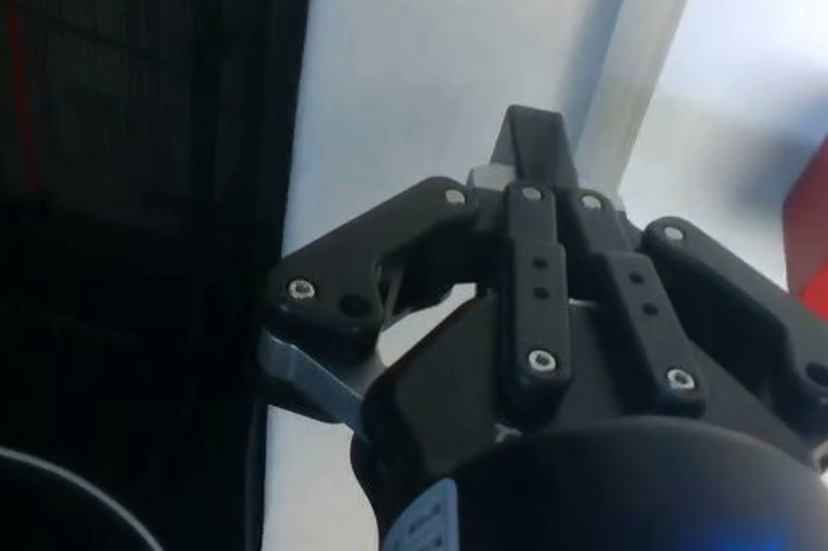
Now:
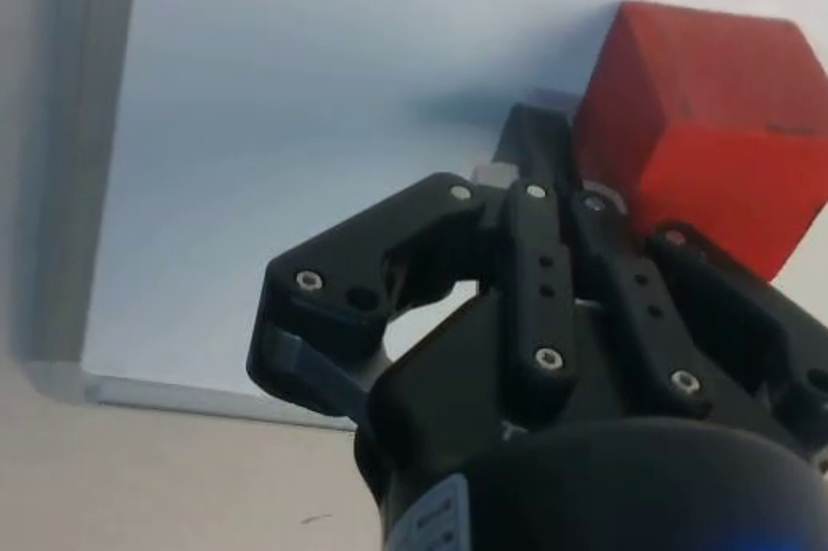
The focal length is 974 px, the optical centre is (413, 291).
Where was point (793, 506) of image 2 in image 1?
on the gripper
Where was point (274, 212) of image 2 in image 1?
hidden
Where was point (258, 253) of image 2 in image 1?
hidden
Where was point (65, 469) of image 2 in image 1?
hidden
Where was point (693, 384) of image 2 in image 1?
moved
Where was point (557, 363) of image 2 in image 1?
moved
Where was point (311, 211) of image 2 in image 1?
hidden
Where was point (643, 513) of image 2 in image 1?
on the gripper
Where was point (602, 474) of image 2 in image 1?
on the gripper
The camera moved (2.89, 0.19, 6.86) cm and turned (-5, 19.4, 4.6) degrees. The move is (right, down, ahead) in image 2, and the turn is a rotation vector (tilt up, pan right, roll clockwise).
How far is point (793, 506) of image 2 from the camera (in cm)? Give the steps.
In image 1: it moves with the camera, so can't triangulate
Depth by eye ≈ 11.4 cm
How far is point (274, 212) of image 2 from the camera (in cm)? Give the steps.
In image 1: hidden, so can't triangulate
Depth by eye ≈ 31.4 cm
